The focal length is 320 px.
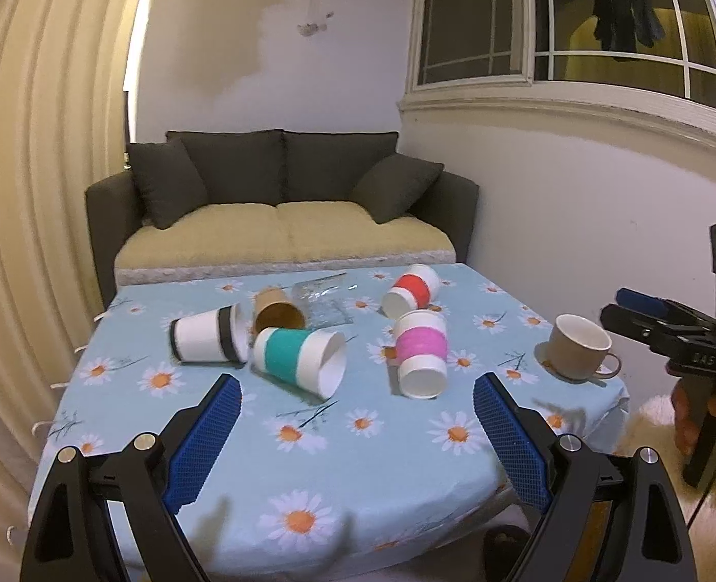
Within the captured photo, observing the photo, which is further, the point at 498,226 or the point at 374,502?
the point at 498,226

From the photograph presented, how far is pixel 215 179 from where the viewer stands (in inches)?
46.39

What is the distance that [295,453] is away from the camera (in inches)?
10.53

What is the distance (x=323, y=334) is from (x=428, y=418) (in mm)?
149

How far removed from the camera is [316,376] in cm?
30.9

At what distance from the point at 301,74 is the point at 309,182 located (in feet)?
1.917

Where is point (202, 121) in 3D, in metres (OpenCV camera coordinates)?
(-0.750, -0.815, 1.224)

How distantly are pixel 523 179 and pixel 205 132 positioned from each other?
1297 millimetres

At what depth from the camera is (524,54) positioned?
709 millimetres

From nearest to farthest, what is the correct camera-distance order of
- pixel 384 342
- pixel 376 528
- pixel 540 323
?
pixel 376 528 < pixel 384 342 < pixel 540 323

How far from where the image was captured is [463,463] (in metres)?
0.266

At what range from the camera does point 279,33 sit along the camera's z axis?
44.46 inches

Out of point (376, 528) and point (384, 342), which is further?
point (384, 342)

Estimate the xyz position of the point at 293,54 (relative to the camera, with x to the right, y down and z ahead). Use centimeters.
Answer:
(-31.8, -116.1, 120.8)

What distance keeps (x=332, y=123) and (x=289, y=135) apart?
0.267 meters

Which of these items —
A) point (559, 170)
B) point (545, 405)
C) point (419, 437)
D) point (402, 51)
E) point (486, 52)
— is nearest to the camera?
point (419, 437)

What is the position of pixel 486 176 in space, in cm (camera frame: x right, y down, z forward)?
(46.5, -41.7, 102.7)

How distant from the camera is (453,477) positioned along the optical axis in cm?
25.2

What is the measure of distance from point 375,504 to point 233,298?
0.409 m

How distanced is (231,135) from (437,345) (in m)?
1.307

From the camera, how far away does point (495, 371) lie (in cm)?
40.0

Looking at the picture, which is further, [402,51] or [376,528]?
[402,51]

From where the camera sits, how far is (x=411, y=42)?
1295 mm
